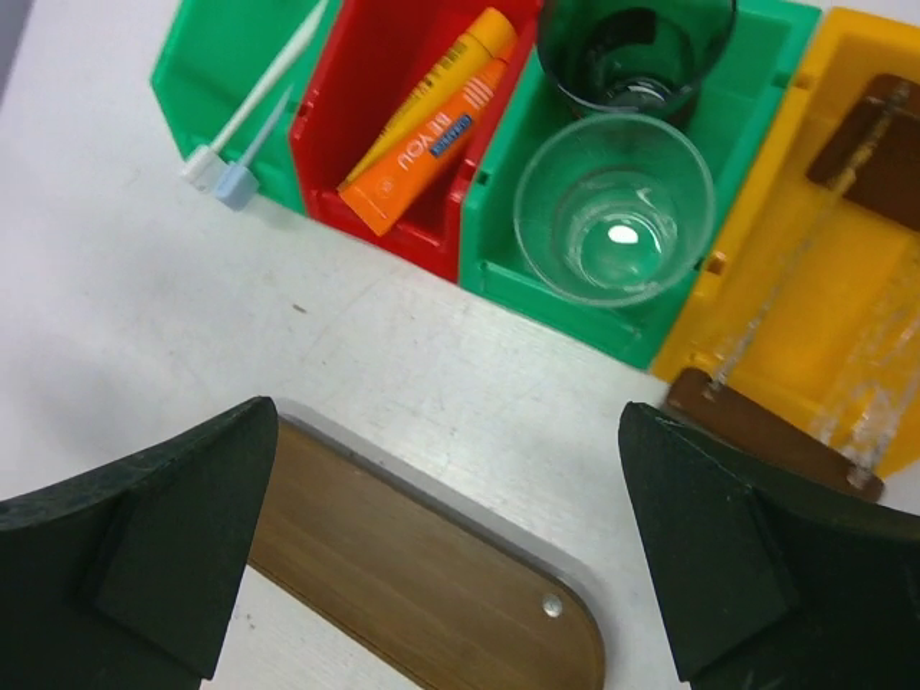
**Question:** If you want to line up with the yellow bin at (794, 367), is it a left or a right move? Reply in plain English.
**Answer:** That's right.

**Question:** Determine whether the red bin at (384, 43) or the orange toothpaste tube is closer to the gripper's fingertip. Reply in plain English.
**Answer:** Looks like the orange toothpaste tube.

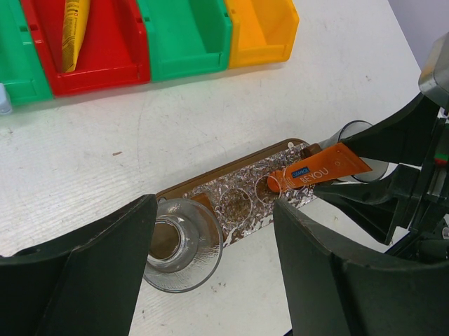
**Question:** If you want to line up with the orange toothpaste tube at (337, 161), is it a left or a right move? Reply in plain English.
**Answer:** That's right.

